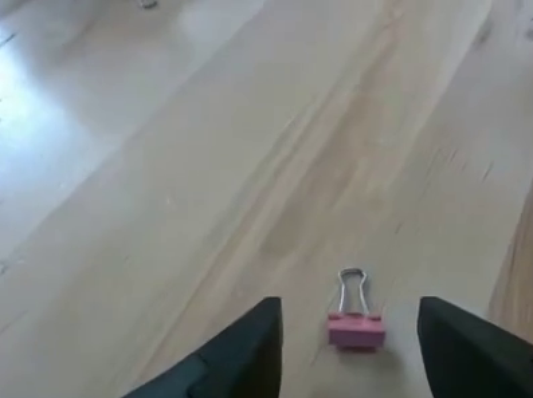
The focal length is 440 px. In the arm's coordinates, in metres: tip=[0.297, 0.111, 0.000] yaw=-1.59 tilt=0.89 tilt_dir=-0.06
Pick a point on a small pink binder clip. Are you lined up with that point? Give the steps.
Small pink binder clip: at (353, 328)
Spot straight below the gripper: (353, 336)
Offset right in the picture: about 0.000 m
Offset up in the picture: about 0.002 m
Picture right, in the arm's axes = (cos(yaw), sin(yaw)) = (cos(-1.59), sin(-1.59)) = (-0.019, -1.000)
Picture up, in the arm's axes = (-sin(yaw), cos(yaw)) = (1.000, -0.019)
Move = offset right * picture right + offset up * picture up = 0.000 * (-0.019, -1.000) + 0.002 * (1.000, -0.019) = (0.002, 0.000) m
Target = tip + move = (0.297, 0.111) + (0.002, 0.000) = (0.299, 0.111) m
Distance to move = sqrt(0.002^2 + 0.000^2) = 0.002 m
Lined up (within 0.02 m)? 0.002 < 0.02, so yes
